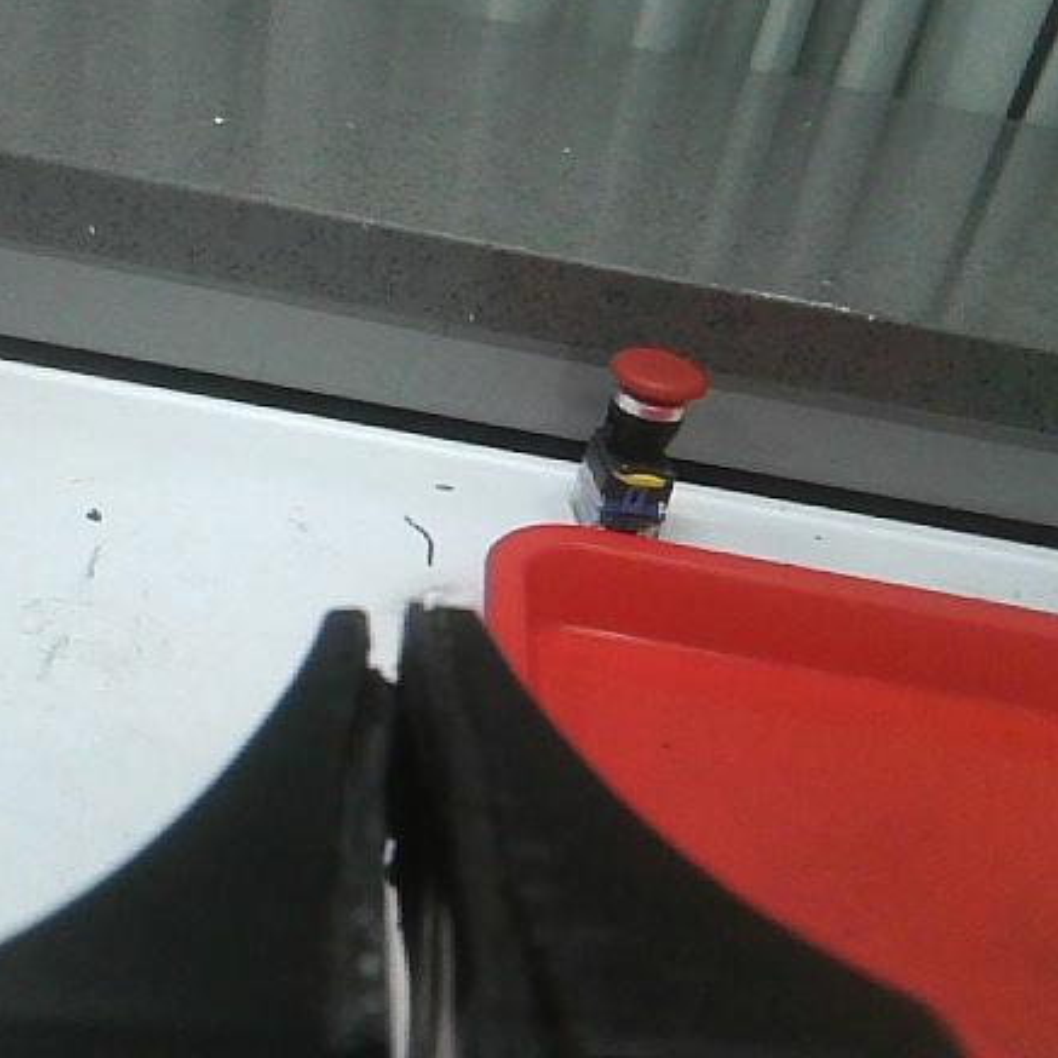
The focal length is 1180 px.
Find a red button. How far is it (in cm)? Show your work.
Position in the image: (654, 374)
Edge pixels: (610, 365), (706, 389)
Apparent span = √((706 − 610)² + (389 − 365)²) = 99 px
Real span ≈ 3.8 cm
Distance from the camera = focal length × real span ÷ apparent span = 1180 × 3.8 ÷ 99 = 45.3 cm
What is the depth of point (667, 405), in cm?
46.0
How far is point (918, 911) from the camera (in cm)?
33.7
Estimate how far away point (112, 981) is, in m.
0.060
